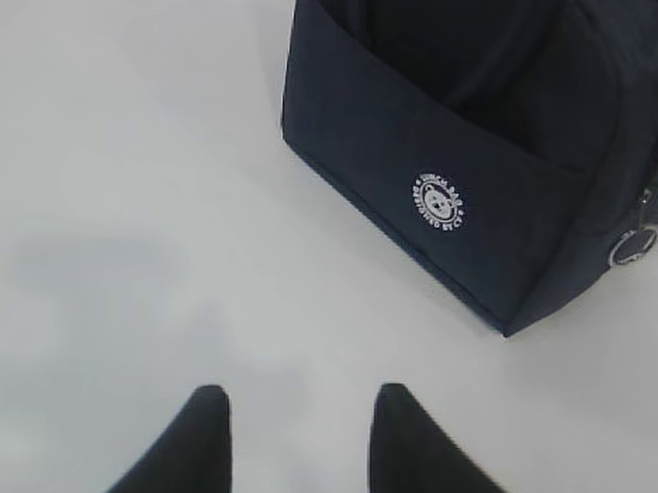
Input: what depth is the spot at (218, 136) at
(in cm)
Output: Estimated at 44.2 centimeters.
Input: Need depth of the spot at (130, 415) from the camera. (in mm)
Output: Somewhere near 324 millimeters.
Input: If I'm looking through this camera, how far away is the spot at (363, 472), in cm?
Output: It's roughly 31.4 centimeters from the lens.
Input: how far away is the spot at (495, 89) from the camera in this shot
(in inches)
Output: Maybe 12.3 inches.
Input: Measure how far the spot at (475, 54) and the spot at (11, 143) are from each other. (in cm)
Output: About 29.3 centimeters, straight-line.
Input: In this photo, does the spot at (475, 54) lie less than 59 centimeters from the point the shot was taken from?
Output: Yes
